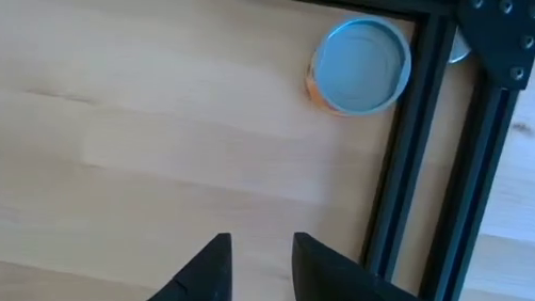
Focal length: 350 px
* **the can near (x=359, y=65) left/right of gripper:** Right
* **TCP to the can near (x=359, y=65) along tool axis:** 154 millimetres
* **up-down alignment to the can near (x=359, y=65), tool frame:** 54 millimetres up
